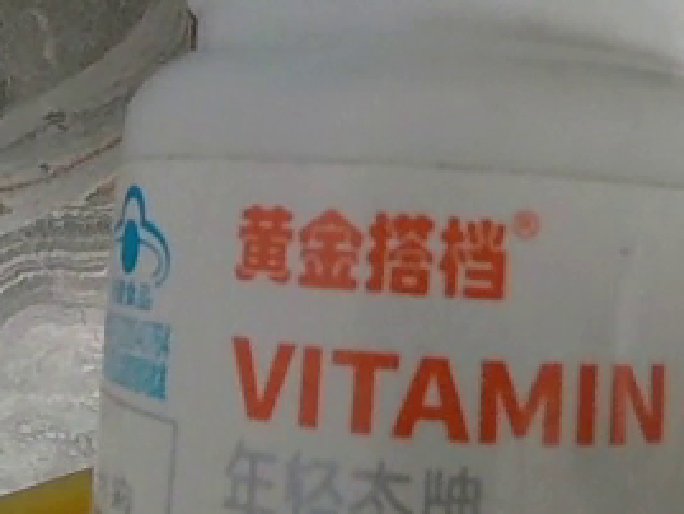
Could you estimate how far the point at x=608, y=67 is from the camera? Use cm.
approx. 6.0 cm
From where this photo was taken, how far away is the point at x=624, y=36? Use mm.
approx. 62 mm
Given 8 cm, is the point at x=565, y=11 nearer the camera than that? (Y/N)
Y
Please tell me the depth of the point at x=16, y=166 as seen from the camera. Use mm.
approx. 118 mm
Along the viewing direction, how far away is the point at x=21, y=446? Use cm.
approx. 14.5 cm
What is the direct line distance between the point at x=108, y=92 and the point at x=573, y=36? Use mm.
approx. 66 mm
